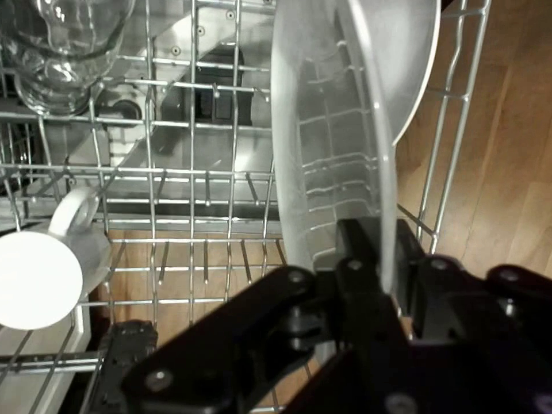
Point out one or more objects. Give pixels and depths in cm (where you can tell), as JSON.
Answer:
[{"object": "white mug", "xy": [26, 282], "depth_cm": 35.1}, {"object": "clear glass", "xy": [60, 69]}]

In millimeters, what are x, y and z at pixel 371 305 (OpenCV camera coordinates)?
(23, 23, 99)

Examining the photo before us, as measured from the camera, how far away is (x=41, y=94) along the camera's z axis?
0.356 m

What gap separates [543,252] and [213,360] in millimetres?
1466

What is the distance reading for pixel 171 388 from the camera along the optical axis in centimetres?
8.2

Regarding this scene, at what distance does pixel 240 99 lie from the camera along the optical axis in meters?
0.436

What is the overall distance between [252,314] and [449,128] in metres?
1.121

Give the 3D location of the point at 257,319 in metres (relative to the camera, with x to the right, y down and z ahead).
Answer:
(-0.004, 0.027, 0.102)

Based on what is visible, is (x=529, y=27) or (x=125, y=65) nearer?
(x=125, y=65)

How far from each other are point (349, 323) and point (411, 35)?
0.237m

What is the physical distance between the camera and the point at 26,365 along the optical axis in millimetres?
449

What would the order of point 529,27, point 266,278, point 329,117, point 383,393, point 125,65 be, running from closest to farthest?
point 383,393 → point 266,278 → point 329,117 → point 125,65 → point 529,27

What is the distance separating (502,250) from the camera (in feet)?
4.109

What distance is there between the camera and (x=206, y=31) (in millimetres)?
427

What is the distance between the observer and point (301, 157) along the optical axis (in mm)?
264

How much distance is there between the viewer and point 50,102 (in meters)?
0.367

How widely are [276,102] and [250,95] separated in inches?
6.72
